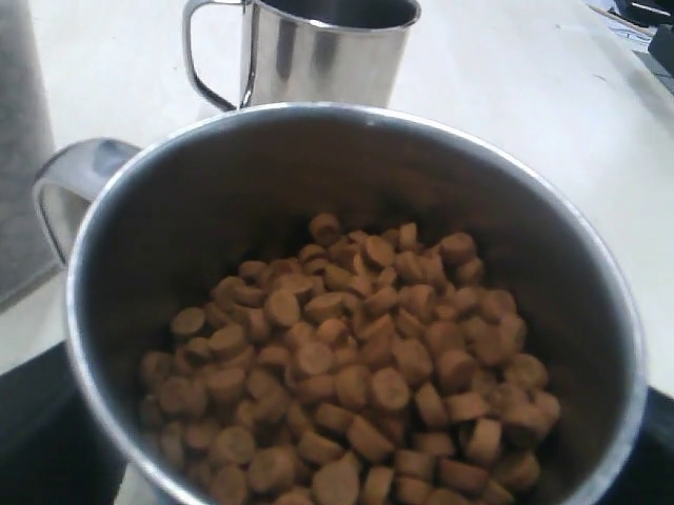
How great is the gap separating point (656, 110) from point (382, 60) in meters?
0.261

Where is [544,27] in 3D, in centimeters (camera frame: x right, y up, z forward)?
(18.9, 18.2, 47.2)

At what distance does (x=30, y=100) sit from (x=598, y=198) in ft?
0.879

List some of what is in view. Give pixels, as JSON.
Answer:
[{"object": "kibble", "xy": [359, 367]}]

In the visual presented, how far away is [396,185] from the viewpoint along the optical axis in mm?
108

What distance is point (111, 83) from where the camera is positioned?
29.3cm

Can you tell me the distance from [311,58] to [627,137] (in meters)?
0.236

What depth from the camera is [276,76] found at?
0.229 metres

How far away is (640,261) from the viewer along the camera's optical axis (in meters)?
0.250

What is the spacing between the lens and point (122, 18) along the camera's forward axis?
35.6 cm

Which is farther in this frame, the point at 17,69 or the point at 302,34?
the point at 302,34

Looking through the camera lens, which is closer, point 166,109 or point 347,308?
point 347,308

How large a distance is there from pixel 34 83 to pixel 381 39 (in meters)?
0.130

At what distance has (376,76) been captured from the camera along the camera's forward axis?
9.08 inches

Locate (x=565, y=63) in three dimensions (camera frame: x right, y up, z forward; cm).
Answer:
(18.4, 13.3, 41.9)

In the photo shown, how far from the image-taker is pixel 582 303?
0.082 metres

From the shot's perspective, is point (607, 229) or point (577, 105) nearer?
point (607, 229)

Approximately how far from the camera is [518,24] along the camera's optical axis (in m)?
0.469
